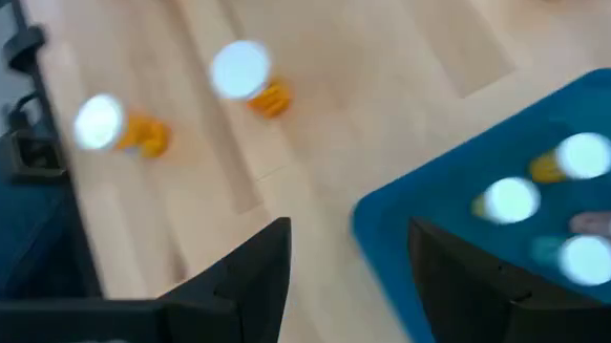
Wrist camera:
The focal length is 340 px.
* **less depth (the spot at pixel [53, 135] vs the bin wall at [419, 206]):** bin wall at [419, 206]
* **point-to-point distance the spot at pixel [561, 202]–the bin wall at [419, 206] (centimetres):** 9.9
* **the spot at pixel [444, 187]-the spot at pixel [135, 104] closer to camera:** spot at pixel [444, 187]
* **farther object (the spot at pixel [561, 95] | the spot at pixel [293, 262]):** spot at pixel [293, 262]
